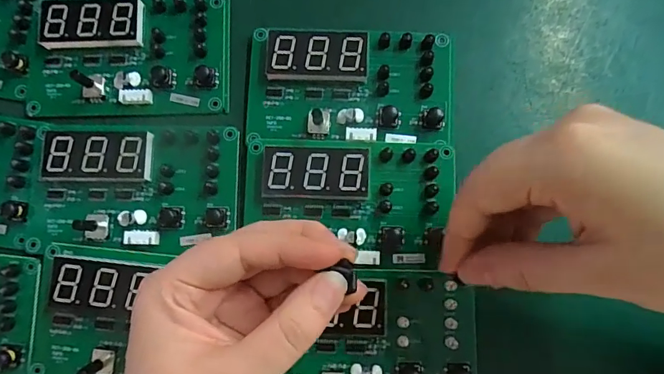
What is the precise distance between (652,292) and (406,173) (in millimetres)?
133

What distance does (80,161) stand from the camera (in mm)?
251

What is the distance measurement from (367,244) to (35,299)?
7.44 inches

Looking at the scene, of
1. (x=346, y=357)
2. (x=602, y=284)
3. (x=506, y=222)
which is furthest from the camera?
(x=346, y=357)

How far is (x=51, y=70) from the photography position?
272 mm

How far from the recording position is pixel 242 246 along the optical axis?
17.7cm

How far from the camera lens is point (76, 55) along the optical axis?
27.3cm

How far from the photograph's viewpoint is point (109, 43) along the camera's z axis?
26.9 cm

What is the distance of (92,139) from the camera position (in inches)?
9.94

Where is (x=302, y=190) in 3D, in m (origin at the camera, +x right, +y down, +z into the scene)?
(-0.017, 0.002, 0.246)

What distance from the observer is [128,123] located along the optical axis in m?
0.260

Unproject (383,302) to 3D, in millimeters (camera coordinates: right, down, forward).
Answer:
(27, 61, 233)

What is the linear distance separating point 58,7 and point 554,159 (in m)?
0.289

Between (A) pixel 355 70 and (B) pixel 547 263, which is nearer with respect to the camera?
(B) pixel 547 263

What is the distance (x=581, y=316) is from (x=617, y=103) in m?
0.130

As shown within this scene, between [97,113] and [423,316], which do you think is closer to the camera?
[423,316]

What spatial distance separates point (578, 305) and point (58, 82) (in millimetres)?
338

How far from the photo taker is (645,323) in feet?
0.777

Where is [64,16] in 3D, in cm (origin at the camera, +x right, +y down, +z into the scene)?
(-16.4, -10.4, 26.8)

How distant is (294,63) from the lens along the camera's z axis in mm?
259

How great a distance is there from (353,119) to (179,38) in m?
0.121

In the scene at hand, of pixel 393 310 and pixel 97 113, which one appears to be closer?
pixel 393 310

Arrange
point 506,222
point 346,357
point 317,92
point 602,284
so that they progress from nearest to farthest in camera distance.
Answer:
point 602,284 < point 506,222 < point 346,357 < point 317,92
